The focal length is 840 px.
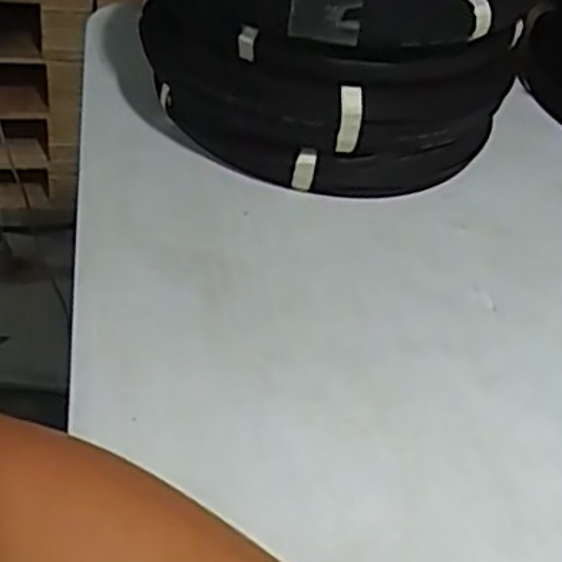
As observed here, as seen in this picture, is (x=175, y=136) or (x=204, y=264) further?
(x=175, y=136)

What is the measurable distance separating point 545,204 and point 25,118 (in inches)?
44.68

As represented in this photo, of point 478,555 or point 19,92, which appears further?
point 19,92

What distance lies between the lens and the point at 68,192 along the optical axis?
5.425 feet

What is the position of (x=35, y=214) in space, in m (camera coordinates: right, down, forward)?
(-0.498, -0.135, 1.689)

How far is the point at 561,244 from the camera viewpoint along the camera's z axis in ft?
2.043

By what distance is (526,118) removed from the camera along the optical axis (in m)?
0.735

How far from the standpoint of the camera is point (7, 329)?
1.349 m

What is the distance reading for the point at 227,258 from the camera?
1.822 feet

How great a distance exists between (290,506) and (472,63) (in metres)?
0.326

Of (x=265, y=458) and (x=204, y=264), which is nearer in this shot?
(x=265, y=458)

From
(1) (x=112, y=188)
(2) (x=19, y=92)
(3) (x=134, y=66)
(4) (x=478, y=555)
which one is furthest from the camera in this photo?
(2) (x=19, y=92)

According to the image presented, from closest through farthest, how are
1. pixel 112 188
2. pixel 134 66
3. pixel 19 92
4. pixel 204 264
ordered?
pixel 204 264 < pixel 112 188 < pixel 134 66 < pixel 19 92

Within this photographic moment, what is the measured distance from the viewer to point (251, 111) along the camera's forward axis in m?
0.588

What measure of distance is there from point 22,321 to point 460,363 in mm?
987

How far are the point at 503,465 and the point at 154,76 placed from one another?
0.384 meters

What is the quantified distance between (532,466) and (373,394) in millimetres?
95

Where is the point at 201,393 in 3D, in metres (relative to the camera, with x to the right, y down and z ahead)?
(-0.044, 0.062, 0.468)

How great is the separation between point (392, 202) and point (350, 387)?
18.5 cm

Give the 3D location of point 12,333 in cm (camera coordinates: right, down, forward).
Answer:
(-43.1, 8.4, 134.7)

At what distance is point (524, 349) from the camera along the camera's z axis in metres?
0.543

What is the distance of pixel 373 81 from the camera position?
55.6 centimetres

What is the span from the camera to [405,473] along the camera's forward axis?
1.510 feet
